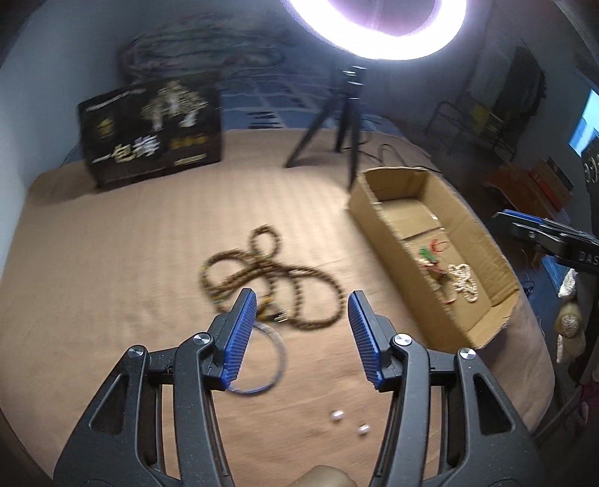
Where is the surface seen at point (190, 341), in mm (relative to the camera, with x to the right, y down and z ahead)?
(-40, 38, 71)

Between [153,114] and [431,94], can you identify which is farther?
[431,94]

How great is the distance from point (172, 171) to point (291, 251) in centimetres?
23.3

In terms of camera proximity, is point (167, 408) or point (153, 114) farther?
point (153, 114)

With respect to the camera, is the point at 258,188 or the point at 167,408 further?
the point at 258,188

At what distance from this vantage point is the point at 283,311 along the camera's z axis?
21.9 centimetres

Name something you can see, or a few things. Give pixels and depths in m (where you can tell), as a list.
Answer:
- thin ring bangle (269, 360)
- long brown bead necklace (269, 278)
- black printed bag (149, 131): 0.258 m

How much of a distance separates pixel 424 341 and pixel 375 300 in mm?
79

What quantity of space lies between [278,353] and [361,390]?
0.088 meters

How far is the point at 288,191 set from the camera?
33.4cm

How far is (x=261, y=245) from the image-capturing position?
0.870 ft

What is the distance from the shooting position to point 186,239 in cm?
25.1

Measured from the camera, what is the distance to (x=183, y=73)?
2.211 feet

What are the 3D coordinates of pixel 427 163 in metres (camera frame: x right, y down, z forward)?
(0.330, -0.191, 0.512)

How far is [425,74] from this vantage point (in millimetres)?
1355

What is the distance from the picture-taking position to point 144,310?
0.615 feet

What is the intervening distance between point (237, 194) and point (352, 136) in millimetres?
188

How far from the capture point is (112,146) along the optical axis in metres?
0.234
